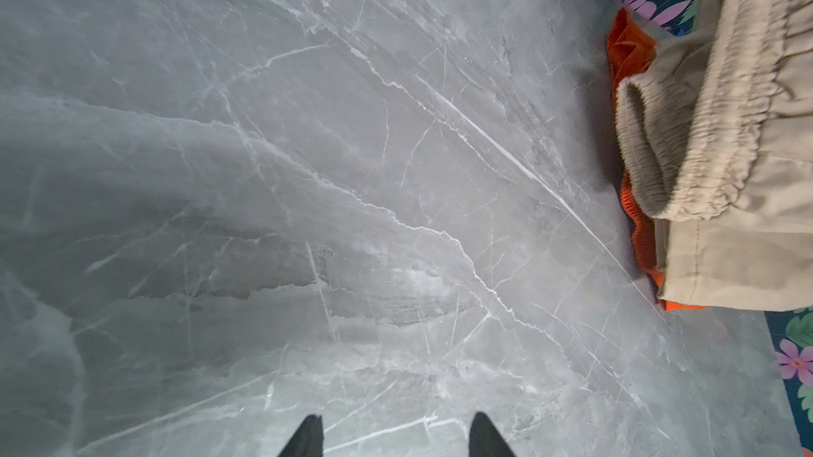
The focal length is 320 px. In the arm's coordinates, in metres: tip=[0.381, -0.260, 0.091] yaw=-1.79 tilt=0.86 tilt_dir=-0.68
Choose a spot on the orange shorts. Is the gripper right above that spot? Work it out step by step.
Orange shorts: pixel (628, 53)
Going straight down, the gripper lands at: (324, 400)
Offset right in the image ≈ 0.307 m
Offset up in the image ≈ 0.312 m
Image right, in the arm's axes = (cos(yaw), sin(yaw)) = (cos(-1.79), sin(-1.79)) = (-0.217, -0.976)
Image up, in the arm's axes = (-sin(yaw), cos(yaw)) = (0.976, -0.217)
Move = offset right × image right + offset up × image up = 0.307 × (-0.217, -0.976) + 0.312 × (0.976, -0.217) = (0.238, -0.367) m
Goal = tip + move = (0.381, -0.260) + (0.238, -0.367) = (0.619, -0.627) m
Length of the move = √(0.238² + (-0.367)²) = 0.437 m
Lined up (within 0.02 m)? 0.437 ≥ 0.02, so no
